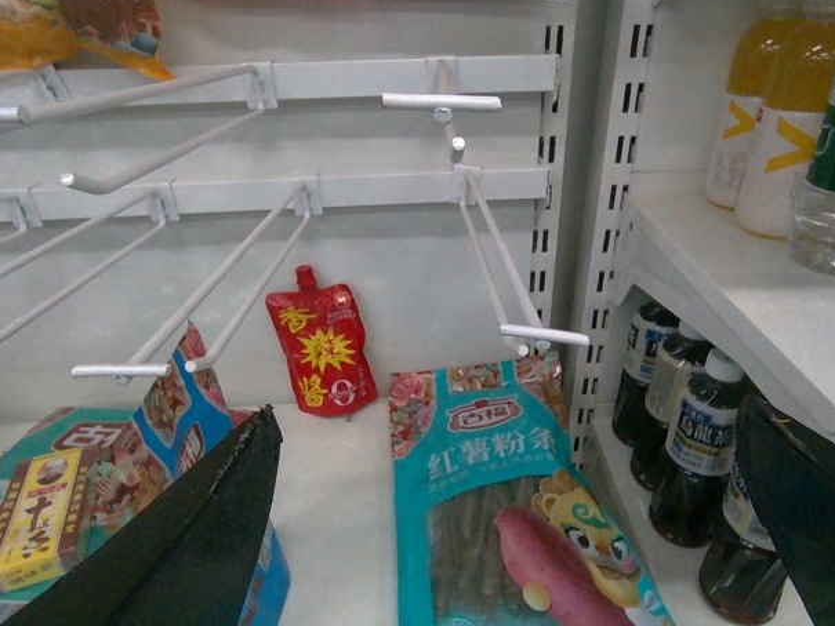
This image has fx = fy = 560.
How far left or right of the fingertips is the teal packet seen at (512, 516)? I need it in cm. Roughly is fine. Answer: 4cm right, roughly.
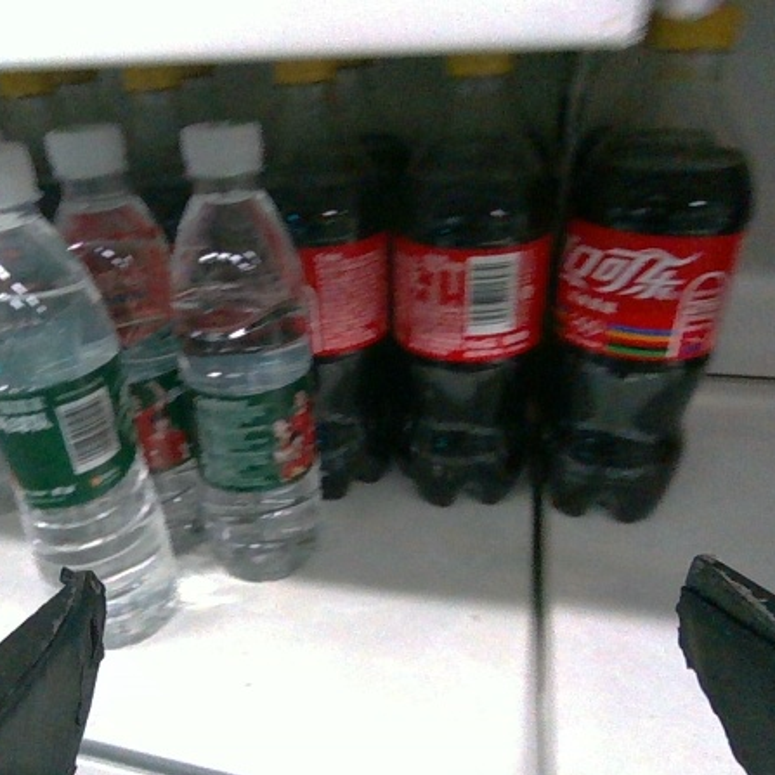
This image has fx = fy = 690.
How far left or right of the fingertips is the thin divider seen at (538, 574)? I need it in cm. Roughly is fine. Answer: 10cm right, roughly.
